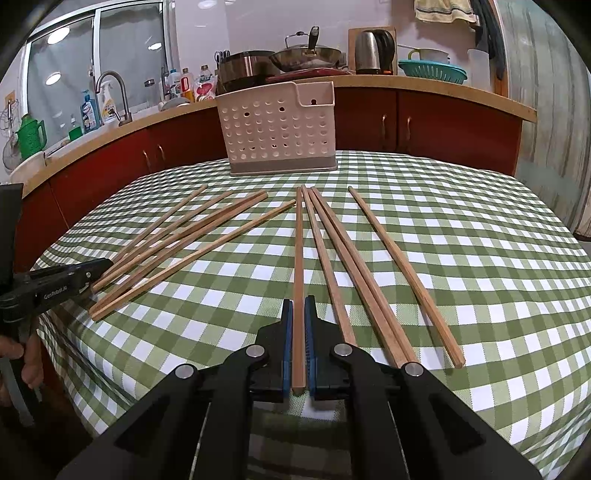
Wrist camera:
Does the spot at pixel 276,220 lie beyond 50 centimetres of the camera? no
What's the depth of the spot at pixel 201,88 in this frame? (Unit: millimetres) 991 millimetres
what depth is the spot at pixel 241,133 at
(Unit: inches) 13.1 inches
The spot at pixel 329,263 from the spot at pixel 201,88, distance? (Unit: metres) 1.312 metres
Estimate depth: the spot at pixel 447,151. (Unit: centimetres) 49.8 centimetres
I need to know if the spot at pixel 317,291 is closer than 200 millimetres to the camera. yes
